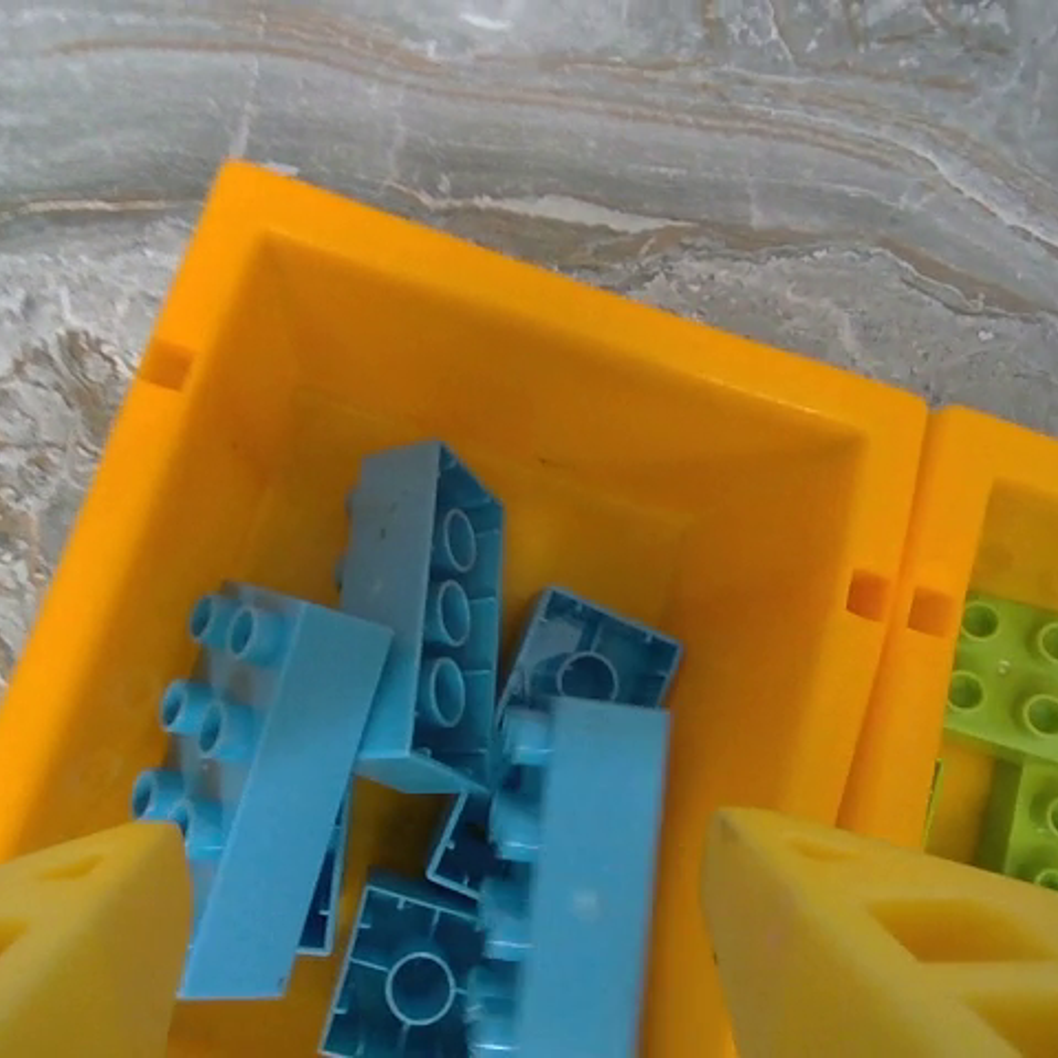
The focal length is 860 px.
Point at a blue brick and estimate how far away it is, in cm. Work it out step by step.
Pixel: (267, 726)
Opposite edges: (185, 996), (293, 601)
Span in the image = √((293 - 185)² + (996 - 601)²) = 409 px
Real span ≈ 6.5 cm
Depth = focal length · real span / span in the image = 860 · 6.5 / 409 = 13.7 cm
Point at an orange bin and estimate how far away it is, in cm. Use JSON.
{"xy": [708, 483], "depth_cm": 16.9}
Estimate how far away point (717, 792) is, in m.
0.146
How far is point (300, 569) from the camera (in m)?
0.195
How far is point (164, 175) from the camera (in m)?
0.215
